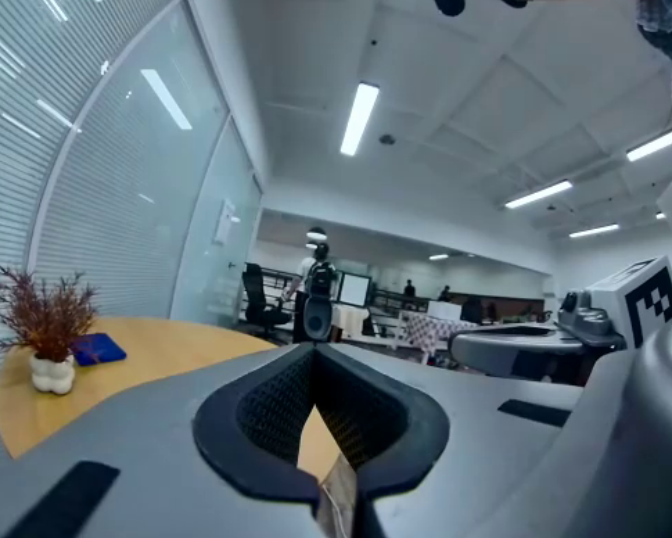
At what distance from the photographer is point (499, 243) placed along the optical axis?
4.376 meters

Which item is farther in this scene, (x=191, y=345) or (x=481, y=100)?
(x=481, y=100)

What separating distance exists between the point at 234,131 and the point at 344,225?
2.541 metres

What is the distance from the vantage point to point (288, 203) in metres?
3.499

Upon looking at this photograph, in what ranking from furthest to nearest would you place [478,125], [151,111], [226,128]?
[478,125], [226,128], [151,111]

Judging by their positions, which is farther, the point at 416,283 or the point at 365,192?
the point at 416,283

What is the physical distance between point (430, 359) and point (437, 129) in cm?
352.4

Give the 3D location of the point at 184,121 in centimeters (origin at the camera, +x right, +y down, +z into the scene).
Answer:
(-90.9, -89.1, 88.5)

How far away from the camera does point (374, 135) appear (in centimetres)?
308.9

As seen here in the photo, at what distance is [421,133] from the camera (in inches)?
114.07

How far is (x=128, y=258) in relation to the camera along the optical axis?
2.544 feet

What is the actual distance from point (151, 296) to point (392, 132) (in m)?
3.754

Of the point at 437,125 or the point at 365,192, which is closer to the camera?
the point at 437,125

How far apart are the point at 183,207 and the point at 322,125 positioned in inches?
106.51

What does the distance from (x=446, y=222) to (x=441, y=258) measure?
160.2cm

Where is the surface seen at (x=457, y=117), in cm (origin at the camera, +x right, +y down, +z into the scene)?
(186.8, -213.2, 242.6)

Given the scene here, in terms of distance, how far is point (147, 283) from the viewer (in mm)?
977

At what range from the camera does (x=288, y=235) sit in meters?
5.573

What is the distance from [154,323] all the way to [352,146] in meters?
2.641

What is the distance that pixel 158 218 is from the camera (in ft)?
3.131

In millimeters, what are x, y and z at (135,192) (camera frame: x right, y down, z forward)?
(-982, -355, 708)

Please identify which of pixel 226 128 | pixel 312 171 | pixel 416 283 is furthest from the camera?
pixel 416 283

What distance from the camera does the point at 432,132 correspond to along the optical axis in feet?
9.278
